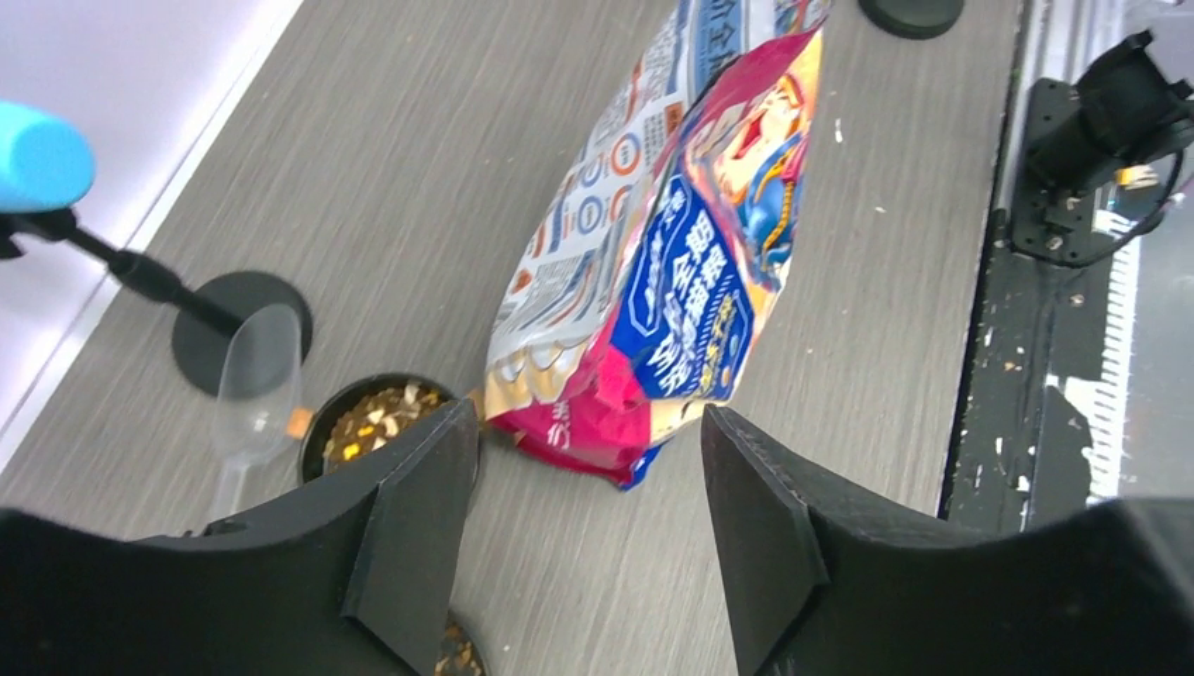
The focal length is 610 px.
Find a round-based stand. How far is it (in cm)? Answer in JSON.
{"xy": [247, 289], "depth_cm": 50.5}
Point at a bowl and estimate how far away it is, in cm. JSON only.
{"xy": [375, 383], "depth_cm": 45.3}
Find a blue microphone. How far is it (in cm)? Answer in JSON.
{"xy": [47, 161], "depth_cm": 23.9}
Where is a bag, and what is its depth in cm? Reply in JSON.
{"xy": [644, 289], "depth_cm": 25.0}
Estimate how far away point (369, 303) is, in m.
0.52
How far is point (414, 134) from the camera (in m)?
0.57
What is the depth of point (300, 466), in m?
0.43
